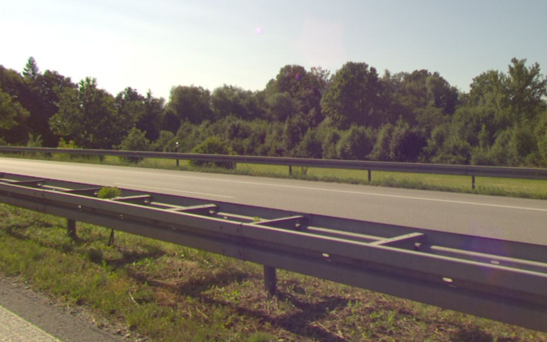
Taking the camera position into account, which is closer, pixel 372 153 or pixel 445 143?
pixel 445 143

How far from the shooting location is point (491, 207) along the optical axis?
1209 centimetres

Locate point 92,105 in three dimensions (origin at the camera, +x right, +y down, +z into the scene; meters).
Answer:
(-13.49, -4.86, 43.20)

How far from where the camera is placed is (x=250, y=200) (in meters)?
13.3

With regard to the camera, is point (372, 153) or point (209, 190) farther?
point (372, 153)

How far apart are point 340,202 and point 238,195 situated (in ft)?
9.41

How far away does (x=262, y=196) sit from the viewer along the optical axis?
14.2 m

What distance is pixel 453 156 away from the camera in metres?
50.3

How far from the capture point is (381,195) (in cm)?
1498

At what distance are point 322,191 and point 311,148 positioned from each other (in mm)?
53650

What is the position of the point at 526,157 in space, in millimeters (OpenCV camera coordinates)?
(21049, -995, 44035)

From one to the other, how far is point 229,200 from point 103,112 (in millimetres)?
31441

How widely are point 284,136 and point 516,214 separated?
66.1 metres

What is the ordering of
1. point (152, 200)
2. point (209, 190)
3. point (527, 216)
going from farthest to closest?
point (209, 190) → point (152, 200) → point (527, 216)

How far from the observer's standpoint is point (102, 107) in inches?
1793

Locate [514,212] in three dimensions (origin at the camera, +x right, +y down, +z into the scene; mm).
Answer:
(4918, 843, 10916)

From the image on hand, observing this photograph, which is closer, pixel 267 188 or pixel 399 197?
pixel 399 197

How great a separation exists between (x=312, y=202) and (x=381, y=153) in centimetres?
4490

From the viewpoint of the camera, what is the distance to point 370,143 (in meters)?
61.0

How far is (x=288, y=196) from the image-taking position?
14.4 meters

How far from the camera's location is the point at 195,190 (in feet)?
52.6

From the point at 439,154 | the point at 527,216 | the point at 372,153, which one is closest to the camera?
the point at 527,216

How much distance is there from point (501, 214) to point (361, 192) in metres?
5.54
